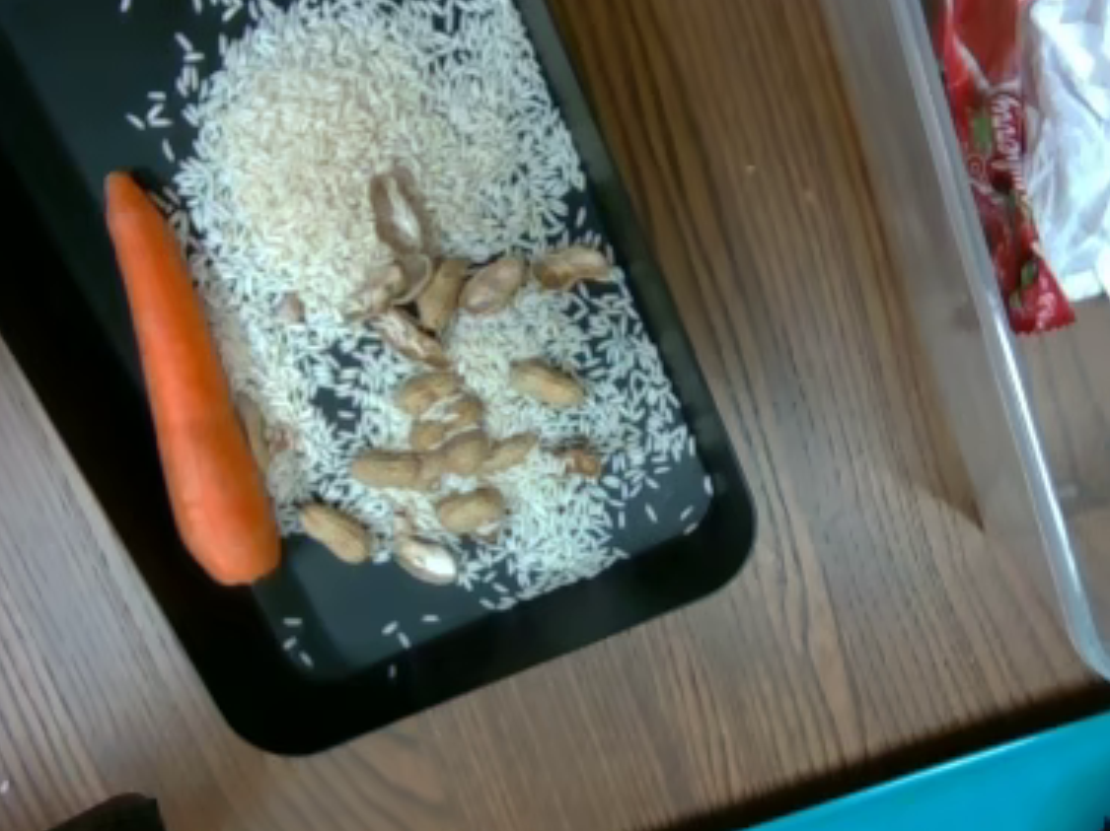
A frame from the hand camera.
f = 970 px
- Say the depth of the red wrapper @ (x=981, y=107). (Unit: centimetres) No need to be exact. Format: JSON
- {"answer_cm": 27}
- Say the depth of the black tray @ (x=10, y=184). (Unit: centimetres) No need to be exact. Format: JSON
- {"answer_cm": 30}
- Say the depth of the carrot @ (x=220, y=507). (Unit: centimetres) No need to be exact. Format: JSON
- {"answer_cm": 31}
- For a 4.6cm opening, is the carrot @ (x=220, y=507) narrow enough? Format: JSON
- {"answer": true}
